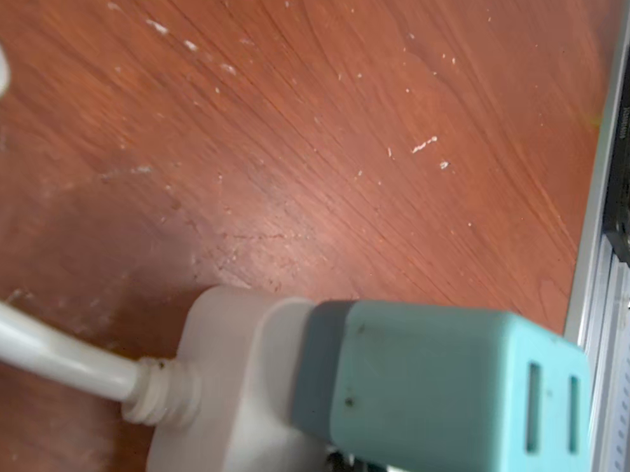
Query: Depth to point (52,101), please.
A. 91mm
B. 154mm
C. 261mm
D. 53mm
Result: A.
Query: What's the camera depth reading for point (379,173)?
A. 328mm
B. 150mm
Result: B.
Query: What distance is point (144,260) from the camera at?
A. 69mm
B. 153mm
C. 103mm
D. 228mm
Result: C.
